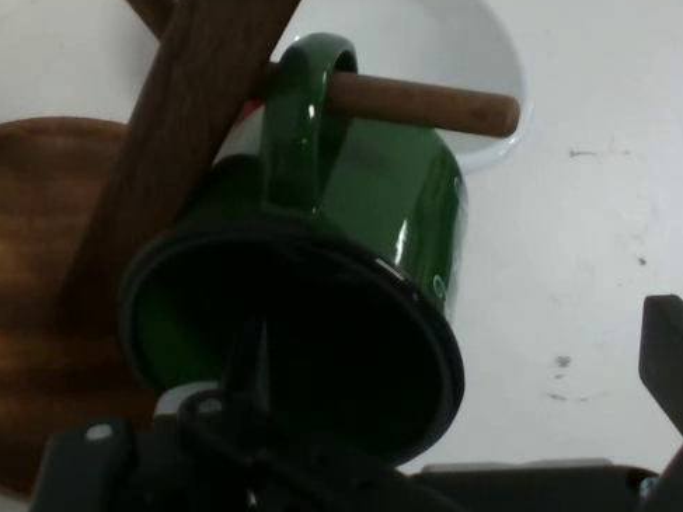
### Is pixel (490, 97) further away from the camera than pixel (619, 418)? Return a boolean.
False

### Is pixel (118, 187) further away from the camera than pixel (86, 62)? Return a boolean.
False

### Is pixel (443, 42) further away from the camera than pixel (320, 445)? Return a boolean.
True

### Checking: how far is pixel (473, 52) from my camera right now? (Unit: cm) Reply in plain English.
The camera is 38.8 centimetres from pixel (473, 52).

